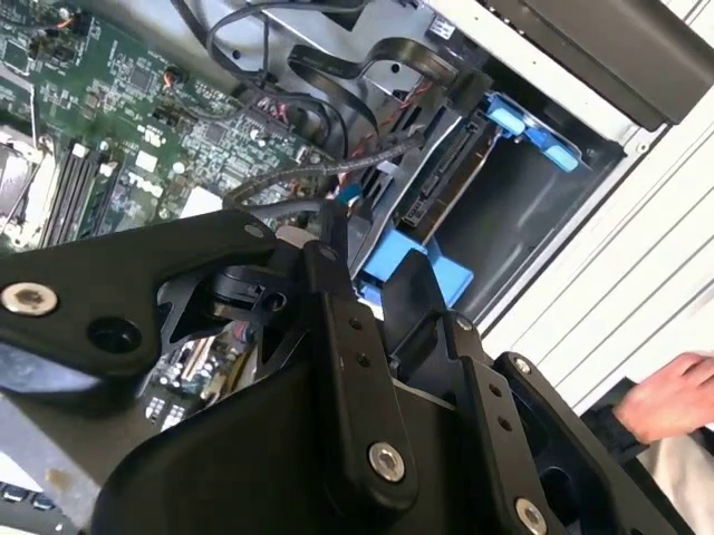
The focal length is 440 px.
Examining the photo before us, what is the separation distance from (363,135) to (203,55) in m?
0.125

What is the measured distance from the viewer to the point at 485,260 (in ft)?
0.835

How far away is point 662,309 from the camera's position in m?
0.425

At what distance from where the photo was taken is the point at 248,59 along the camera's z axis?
1.013 feet

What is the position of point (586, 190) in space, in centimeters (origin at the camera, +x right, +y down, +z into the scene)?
(10.6, -3.5, 20.2)

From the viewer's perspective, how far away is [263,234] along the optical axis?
0.117 m

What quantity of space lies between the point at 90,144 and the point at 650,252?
47.2 cm

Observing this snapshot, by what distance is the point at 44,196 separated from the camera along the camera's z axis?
33.7 cm

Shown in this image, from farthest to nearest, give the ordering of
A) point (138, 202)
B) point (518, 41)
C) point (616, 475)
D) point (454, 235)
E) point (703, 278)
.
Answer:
point (703, 278), point (138, 202), point (454, 235), point (518, 41), point (616, 475)

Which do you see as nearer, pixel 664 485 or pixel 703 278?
pixel 703 278

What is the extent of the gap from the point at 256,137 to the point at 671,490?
78.1 cm

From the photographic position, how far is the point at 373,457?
0.066m

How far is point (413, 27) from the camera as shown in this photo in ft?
0.726

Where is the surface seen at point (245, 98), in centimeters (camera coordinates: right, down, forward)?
(-7.8, -11.9, 31.5)

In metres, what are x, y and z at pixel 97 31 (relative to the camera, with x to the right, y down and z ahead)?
(-0.172, -0.156, 0.291)

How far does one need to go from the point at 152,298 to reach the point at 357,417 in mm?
41

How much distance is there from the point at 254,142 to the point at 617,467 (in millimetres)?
296

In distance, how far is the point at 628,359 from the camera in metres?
0.454

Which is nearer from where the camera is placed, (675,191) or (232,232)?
(232,232)

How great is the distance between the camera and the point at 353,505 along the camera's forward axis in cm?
6.1

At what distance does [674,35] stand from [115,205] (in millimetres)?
359

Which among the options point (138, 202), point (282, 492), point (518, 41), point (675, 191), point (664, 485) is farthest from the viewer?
point (664, 485)
